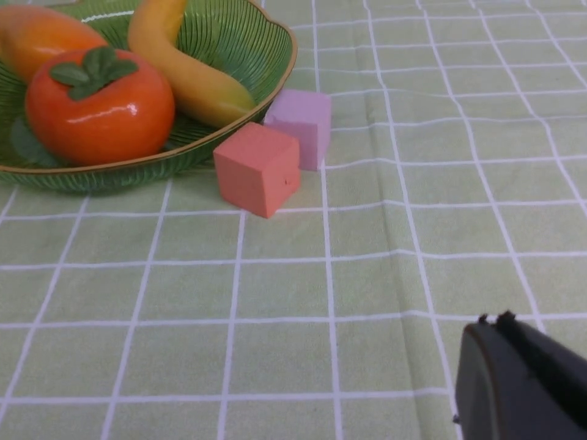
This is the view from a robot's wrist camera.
**Question:** depth check: pixel (203, 184) beyond pixel (304, 275)? Yes or no?
**Answer:** Yes

**Question:** What depth would a depth sensor at the camera report for pixel (275, 127)? A rough figure will do.
**Answer:** Around 0.33 metres

**Question:** Is pixel (271, 49) or is pixel (442, 419) the farther one from the camera?
**Answer:** Pixel (271, 49)

